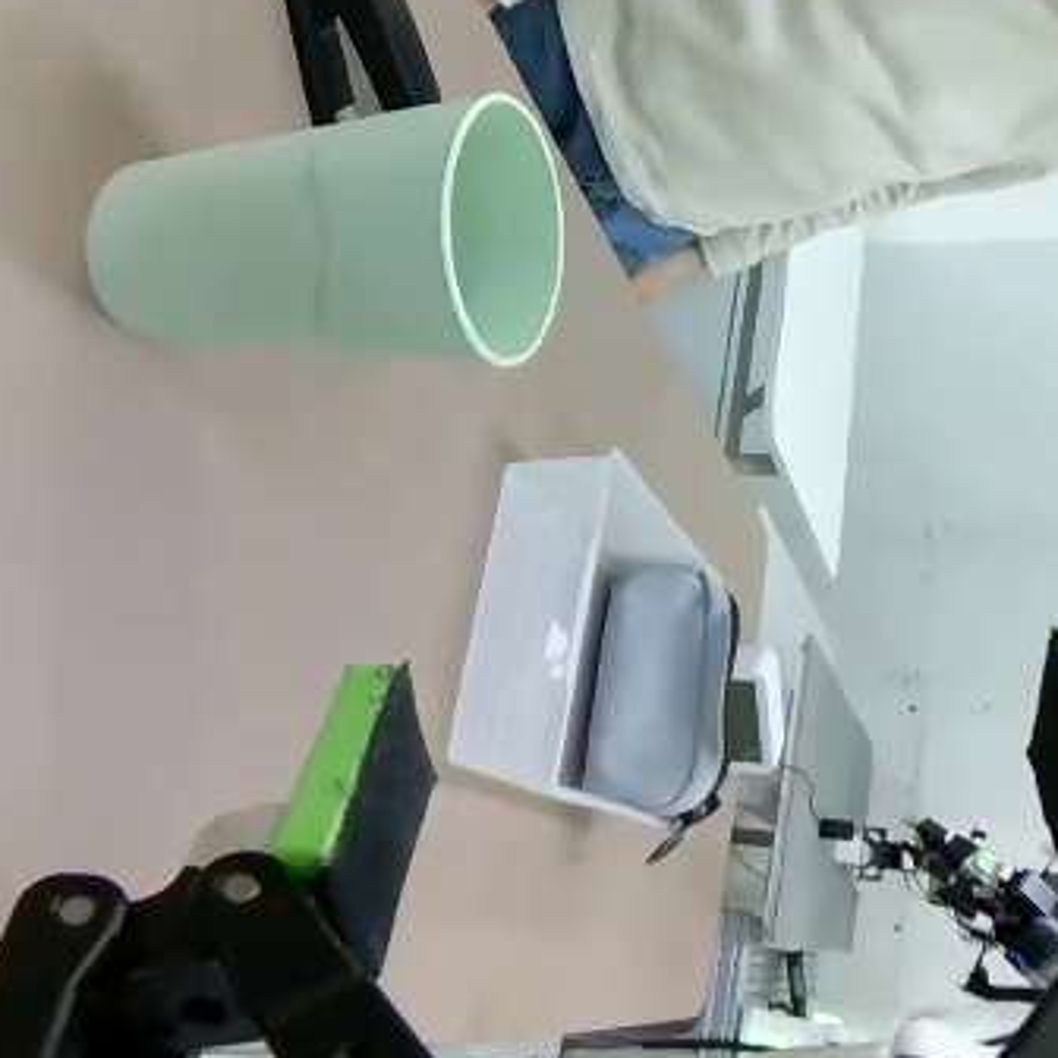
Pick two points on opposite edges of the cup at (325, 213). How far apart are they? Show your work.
Physical size ≈ 7.3 cm
Opposite edges: (325, 124), (325, 347)
Apparent size = 347 - 124 = 223 px
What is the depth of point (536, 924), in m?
0.750
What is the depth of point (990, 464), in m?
3.874
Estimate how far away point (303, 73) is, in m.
0.505
